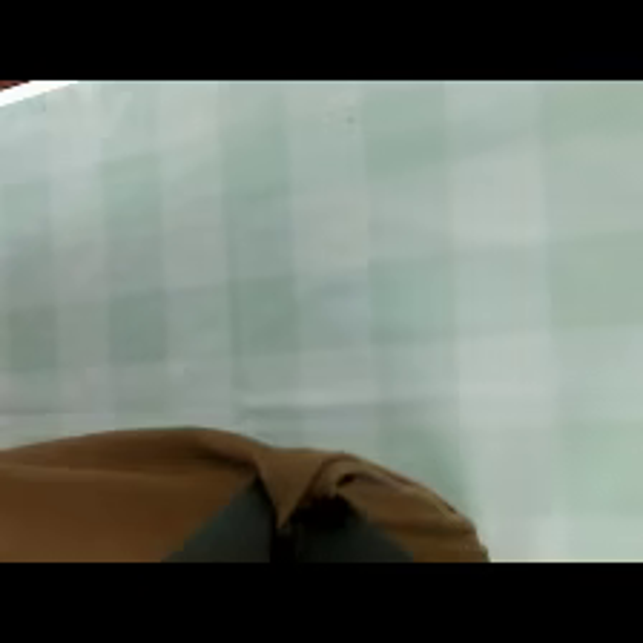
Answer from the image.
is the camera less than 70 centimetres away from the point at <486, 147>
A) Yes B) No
A
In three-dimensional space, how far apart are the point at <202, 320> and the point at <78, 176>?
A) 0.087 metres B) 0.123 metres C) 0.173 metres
B
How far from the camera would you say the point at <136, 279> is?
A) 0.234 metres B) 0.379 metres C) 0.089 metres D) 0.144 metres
B
